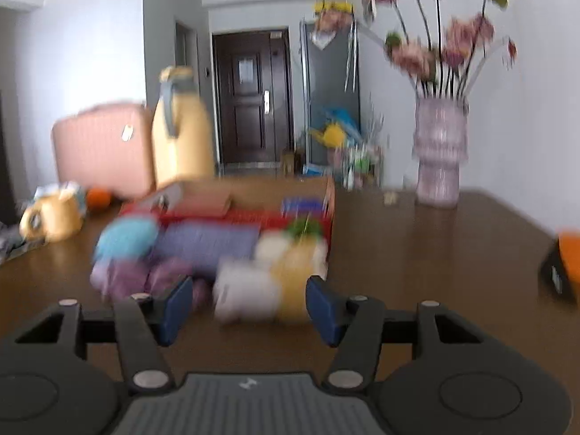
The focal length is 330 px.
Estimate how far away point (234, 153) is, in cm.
517.6
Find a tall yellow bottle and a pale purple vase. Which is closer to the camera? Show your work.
Tall yellow bottle: pixel (181, 122), depth: about 68.5 cm
Pale purple vase: pixel (440, 118), depth: about 60.0 cm
Compare the depths: 60.0 < 68.5
Closer: pale purple vase
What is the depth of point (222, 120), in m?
5.054
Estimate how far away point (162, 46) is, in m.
3.154
